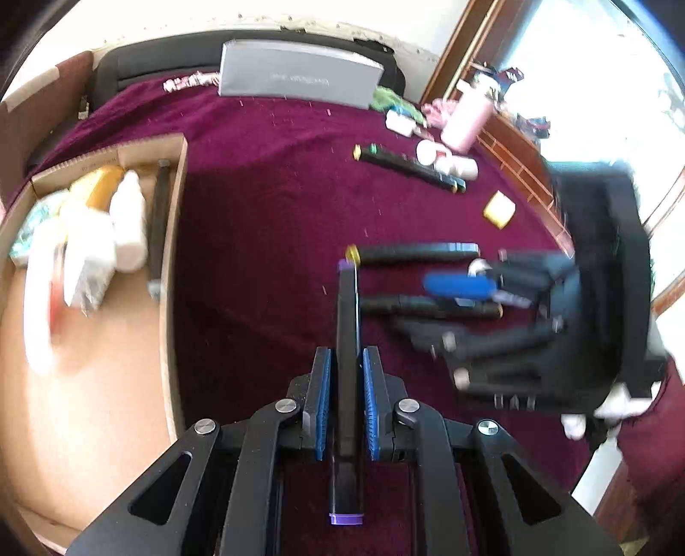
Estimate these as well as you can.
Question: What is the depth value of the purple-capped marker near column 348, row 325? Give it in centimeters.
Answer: about 12.8 cm

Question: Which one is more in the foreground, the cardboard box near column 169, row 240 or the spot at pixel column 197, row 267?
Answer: the cardboard box near column 169, row 240

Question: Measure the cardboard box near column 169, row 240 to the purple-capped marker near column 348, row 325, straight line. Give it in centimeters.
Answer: about 10.9 cm

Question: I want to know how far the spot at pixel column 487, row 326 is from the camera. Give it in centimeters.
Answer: about 20.4 cm

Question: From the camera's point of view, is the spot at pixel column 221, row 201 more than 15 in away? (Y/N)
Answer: N

